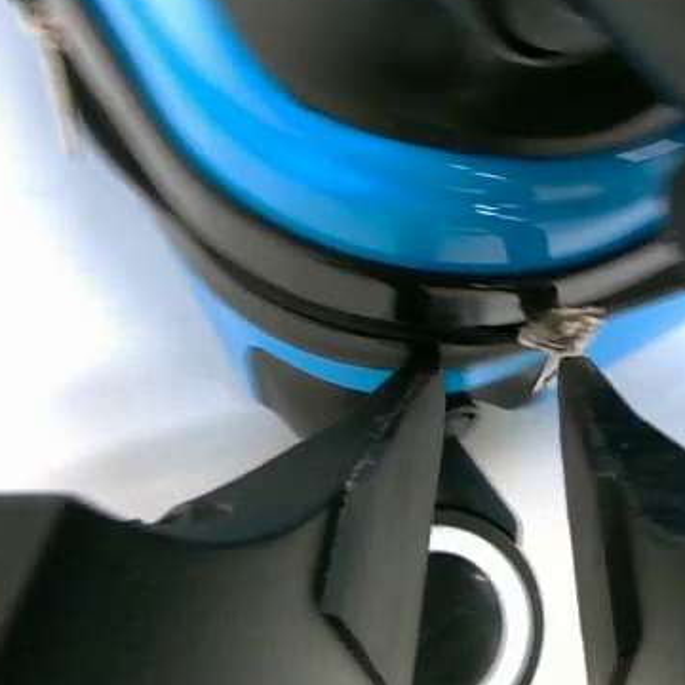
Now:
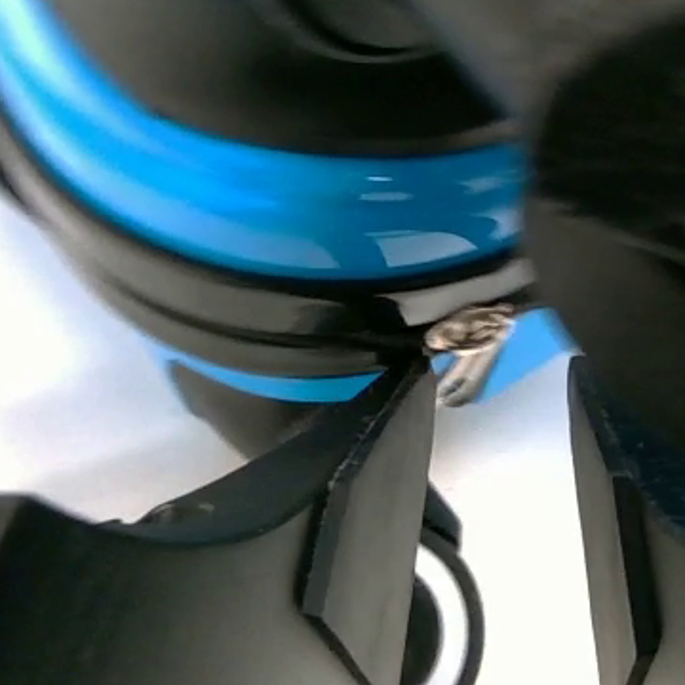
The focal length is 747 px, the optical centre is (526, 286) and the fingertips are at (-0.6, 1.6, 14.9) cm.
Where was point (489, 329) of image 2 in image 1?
[577, 329]
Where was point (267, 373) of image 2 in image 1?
[342, 361]
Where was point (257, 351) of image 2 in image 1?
[340, 337]
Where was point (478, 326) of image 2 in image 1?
[566, 325]
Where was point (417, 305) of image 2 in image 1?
[511, 301]
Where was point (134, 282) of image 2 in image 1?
[238, 258]
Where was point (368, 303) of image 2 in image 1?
[461, 292]
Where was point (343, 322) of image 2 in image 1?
[431, 314]
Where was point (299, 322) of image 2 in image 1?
[389, 311]
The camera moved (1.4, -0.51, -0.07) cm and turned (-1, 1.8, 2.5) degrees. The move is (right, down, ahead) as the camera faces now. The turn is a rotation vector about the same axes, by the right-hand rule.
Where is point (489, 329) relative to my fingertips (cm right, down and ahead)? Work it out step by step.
In image 1: (577, 329)
Lens distortion: small
Without the rotation = (577, 329) rotated by (1, -1.8, -2.5) degrees = (555, 314)
Shift in x = 555 - 489 = 66 px
Pixels from centre = 555 - 526 = 29 px
Depth = (focal length × move right - pixels from centre × move ahead) / shift = (747 × 1.4 - 29 × (-0.07)) / 66 = (1045.8 - (-2.03)) / 66 = 1047.83 / 66 = 15.9 cm
Right of the camera = (x - centre x) × depth / focal length = (489 - 526) × 15.9 / 747 = -0.8 cm
Down from the camera = (y - centre y) × depth / focal length = (329 - 286) × 15.9 / 747 = 0.9 cm
From the fingertips = (right, down, depth) - fingertips = (-0.8, 0.9, 15.9) - (-0.6, 1.6, 14.9) = (-0.2, -0.7, 1.0) cm
Between the fingers? maybe
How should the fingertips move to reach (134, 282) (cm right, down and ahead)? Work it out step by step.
In image 1: (238, 258)
Lens distortion: small
Without the rotation = (238, 258) rotated by (1, -1.8, -2.5) degrees = (209, 258)
Shift in x = 209 - 134 = 75 px
Pixels from centre = 209 - 526 = -317 px
Depth = (focal length × move right - pixels from centre × move ahead) / shift = (747 × 1.4 - (-317) × (-0.07)) / 75 = (1045.8 - 22.19) / 75 = 1023.61 / 75 = 13.6 cm
Right of the camera = (x - centre x) × depth / focal length = (134 - 526) × 13.6 / 747 = -7.1 cm
Down from the camera = (y - centre y) × depth / focal length = (282 - 286) × 13.6 / 747 = -0.1 cm
From the fingertips = (right, down, depth) - fingertips = (-7.1, -0.1, 13.6) - (-0.6, 1.6, 14.9) = (-6.5, -1.7, -1.3) cm
Between the fingers? no
